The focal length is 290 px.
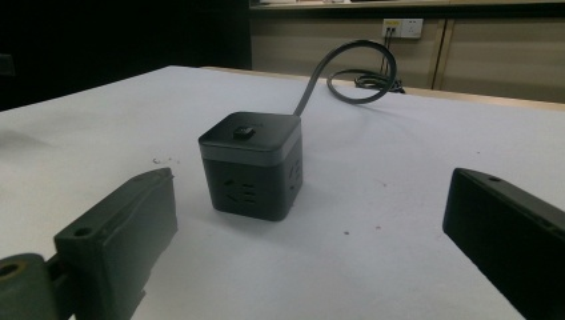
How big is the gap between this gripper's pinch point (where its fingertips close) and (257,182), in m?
0.08

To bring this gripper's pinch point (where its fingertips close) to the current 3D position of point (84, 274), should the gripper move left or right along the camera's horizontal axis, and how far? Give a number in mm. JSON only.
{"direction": "left", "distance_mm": 49}

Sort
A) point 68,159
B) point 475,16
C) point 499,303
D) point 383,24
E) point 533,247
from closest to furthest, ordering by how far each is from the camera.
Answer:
point 533,247
point 499,303
point 68,159
point 475,16
point 383,24

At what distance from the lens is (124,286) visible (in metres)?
0.07

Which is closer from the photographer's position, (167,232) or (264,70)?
(167,232)

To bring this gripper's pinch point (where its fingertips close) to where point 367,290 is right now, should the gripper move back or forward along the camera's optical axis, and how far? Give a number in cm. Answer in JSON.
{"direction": "forward", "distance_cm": 4.1}

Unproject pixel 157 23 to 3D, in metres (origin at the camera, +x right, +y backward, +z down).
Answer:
(-0.411, -0.955, -0.452)

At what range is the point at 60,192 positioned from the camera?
25.0 cm

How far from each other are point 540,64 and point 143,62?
4.792ft

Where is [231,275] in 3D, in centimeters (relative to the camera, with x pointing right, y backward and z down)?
(-2.9, -16.8, 6.7)

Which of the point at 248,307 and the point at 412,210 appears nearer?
the point at 248,307

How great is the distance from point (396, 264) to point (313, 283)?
49mm

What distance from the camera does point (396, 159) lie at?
0.864 ft

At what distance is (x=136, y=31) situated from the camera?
882 mm

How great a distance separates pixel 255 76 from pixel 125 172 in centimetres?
32.3

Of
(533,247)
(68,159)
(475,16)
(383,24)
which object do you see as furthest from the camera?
(383,24)

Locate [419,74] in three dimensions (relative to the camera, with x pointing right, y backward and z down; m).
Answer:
(0.655, -1.378, -0.409)

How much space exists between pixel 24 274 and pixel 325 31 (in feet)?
5.29

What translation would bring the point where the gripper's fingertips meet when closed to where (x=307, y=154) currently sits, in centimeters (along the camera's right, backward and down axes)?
(1.6, -16.9, -1.2)

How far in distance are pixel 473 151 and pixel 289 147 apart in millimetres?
186

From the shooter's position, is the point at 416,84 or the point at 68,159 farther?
the point at 416,84

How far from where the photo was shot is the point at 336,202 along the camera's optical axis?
0.22m

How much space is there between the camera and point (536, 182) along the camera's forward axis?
22.1 centimetres

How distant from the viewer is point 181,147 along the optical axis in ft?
1.02

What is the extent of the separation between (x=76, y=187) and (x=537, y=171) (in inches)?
15.36

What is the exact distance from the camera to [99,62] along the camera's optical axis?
30.60 inches

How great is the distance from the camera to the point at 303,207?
21.6cm
